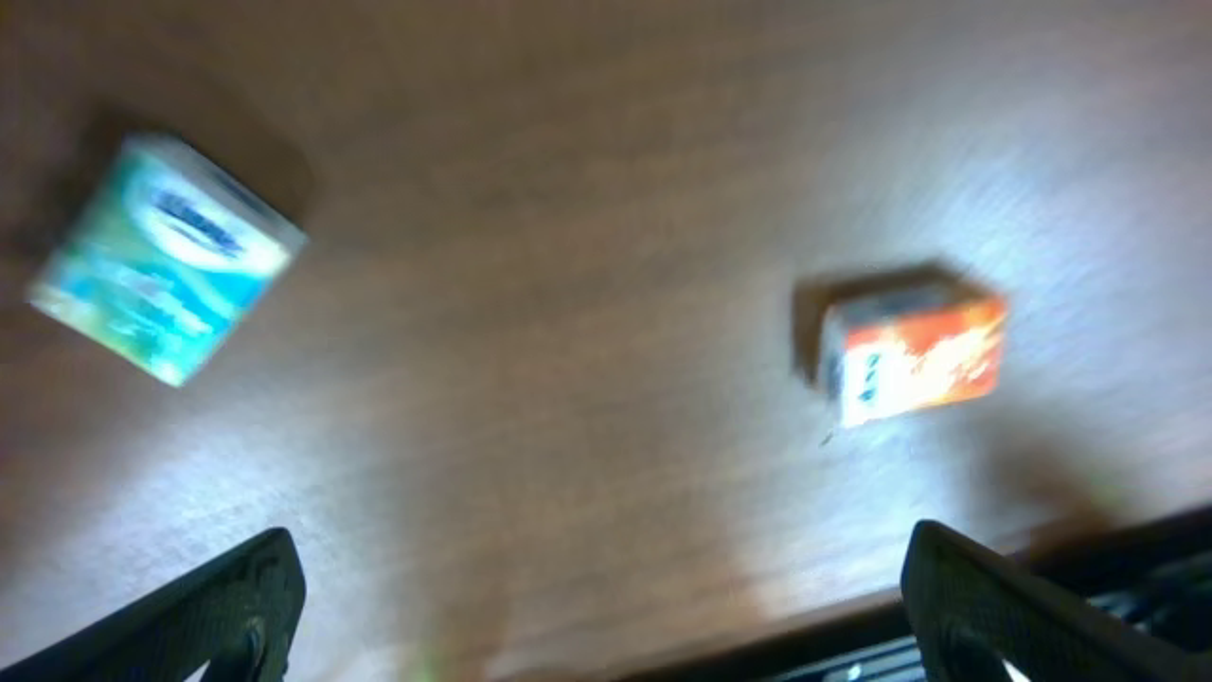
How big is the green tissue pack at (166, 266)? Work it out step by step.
True size ≈ 7.6 cm
Endpoints: (113, 350), (226, 175)
Apparent size = √((226 − 113)² + (350 − 175)²) = 208 px
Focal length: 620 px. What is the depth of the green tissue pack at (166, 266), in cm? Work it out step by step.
Distance from the camera = focal length × true size ÷ apparent size = 620 × 7.6 ÷ 208 = 22.7 cm
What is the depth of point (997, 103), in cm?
24.9
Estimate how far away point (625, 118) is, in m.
0.233
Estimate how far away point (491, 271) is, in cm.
25.5
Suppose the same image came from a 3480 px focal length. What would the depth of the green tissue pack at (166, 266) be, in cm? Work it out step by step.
Distance from the camera = focal length × true size ÷ apparent size = 3480 × 7.6 ÷ 208 = 127.2 cm
